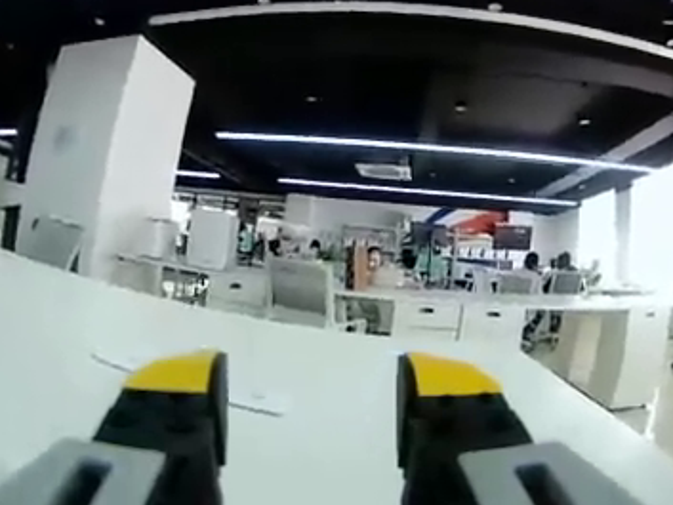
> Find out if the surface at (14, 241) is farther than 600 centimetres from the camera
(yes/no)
No.
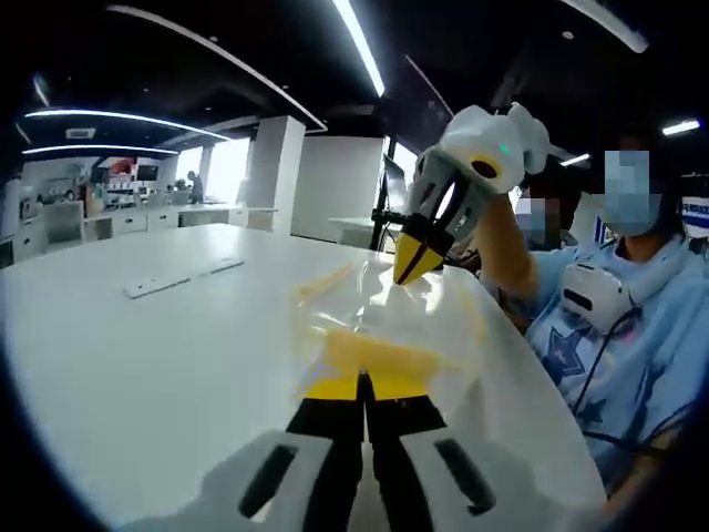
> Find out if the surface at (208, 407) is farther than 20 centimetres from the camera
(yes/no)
No.
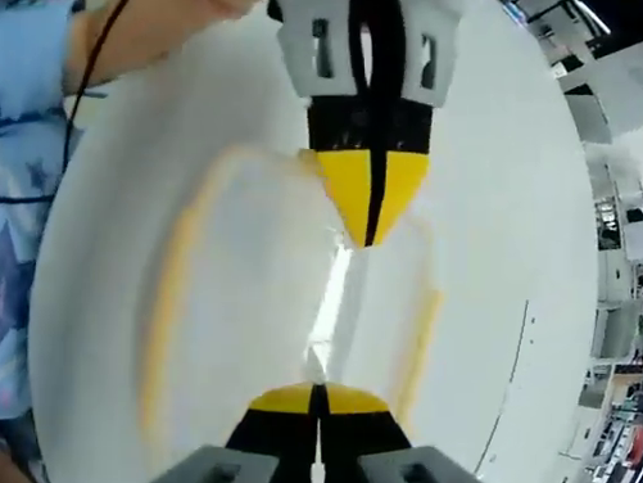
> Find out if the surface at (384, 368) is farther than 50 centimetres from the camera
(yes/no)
No.
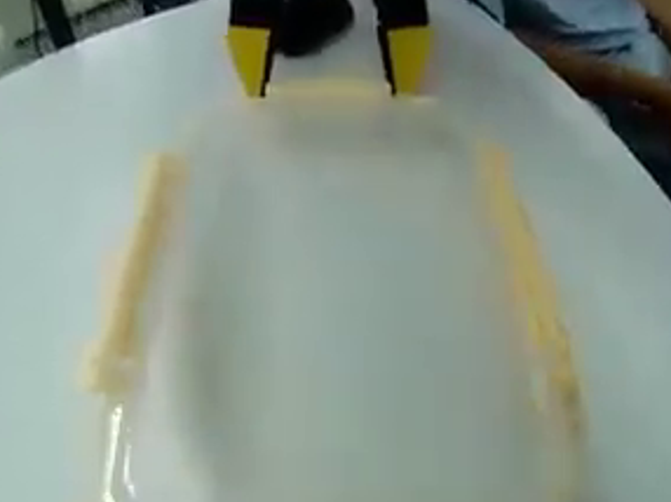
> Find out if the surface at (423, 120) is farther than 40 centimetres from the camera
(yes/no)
No.
